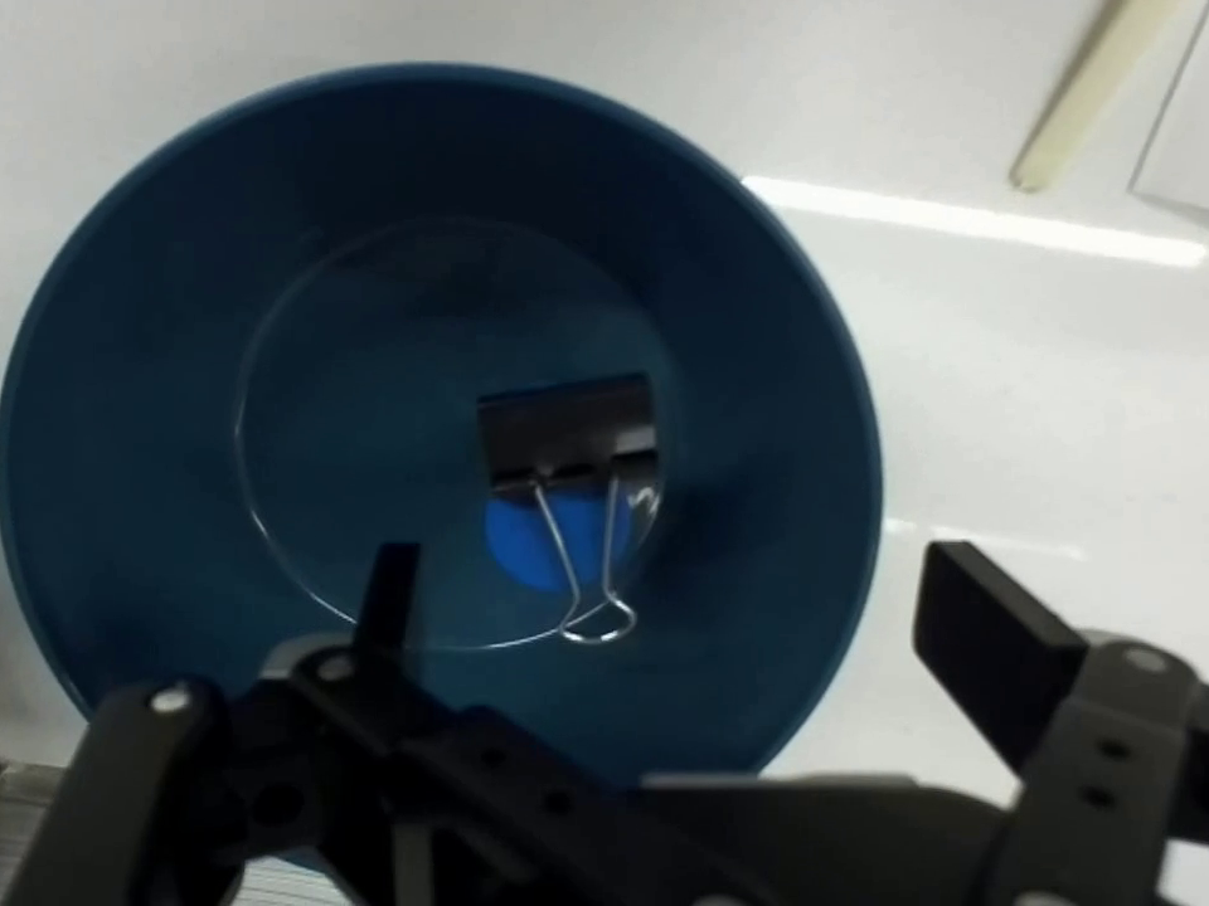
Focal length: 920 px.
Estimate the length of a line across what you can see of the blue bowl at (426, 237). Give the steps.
True span ≈ 16.5 cm
Edge pixels: (13, 352), (879, 471)
Span in the image = sqrt((879 - 13)^2 + (471 - 352)^2) = 874 px
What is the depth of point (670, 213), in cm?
18.1
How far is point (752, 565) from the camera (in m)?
0.216
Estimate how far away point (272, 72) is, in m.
0.218
